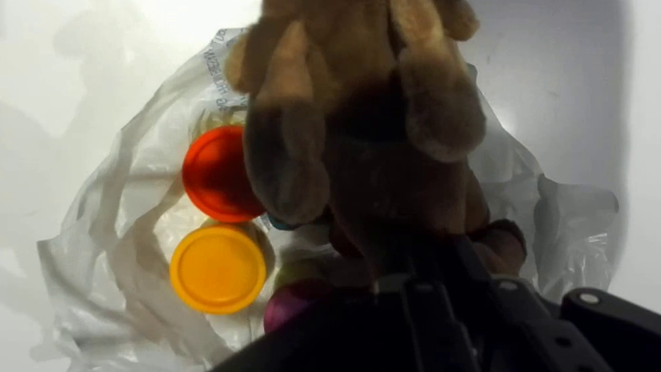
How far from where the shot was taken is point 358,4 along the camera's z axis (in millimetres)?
151

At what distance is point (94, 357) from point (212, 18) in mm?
194

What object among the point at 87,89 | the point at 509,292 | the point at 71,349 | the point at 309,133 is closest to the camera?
the point at 509,292

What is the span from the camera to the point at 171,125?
250 mm

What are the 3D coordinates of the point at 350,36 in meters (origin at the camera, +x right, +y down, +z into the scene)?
(0.006, -0.046, 0.152)

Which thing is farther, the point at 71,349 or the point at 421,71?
the point at 71,349

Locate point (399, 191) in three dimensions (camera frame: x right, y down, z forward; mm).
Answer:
(22, 2, 155)

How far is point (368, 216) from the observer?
0.523 ft

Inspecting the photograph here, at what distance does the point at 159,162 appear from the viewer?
0.25 meters

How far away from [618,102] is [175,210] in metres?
0.31

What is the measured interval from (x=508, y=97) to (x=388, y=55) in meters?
0.20

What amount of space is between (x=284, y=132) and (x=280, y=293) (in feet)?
0.52

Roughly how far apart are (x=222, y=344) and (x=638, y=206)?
0.32 meters

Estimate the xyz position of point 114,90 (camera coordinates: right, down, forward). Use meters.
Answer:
(-0.127, -0.056, 0.294)

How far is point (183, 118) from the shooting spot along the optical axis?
250 millimetres

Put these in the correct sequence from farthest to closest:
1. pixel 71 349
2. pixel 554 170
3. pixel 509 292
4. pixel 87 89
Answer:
pixel 554 170 → pixel 87 89 → pixel 71 349 → pixel 509 292

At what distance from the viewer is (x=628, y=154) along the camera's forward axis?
348 mm

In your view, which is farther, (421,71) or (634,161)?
(634,161)

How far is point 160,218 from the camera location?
0.30m

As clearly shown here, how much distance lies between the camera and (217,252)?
0.27 metres

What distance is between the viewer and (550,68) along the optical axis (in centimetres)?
32.4

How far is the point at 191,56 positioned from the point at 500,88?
0.646 feet

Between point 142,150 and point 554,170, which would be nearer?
point 142,150
